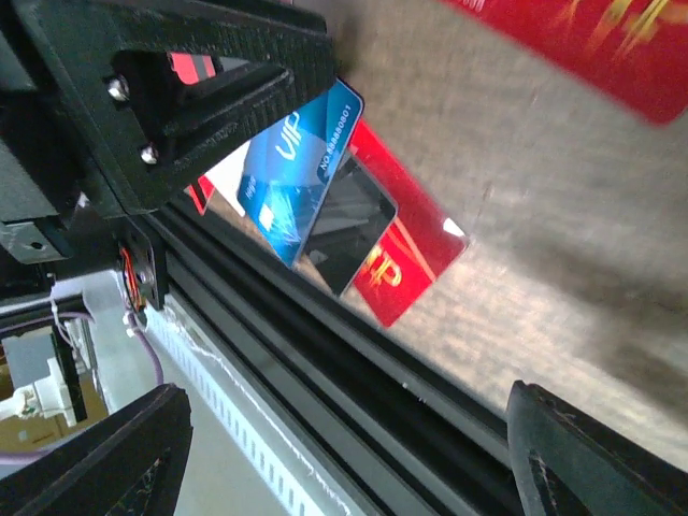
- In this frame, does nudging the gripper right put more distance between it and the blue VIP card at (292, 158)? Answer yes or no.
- Yes
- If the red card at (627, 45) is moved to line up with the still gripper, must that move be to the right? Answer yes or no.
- No
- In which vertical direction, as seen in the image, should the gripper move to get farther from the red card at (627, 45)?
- Down
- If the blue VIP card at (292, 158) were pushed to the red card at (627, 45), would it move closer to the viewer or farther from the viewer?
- Closer
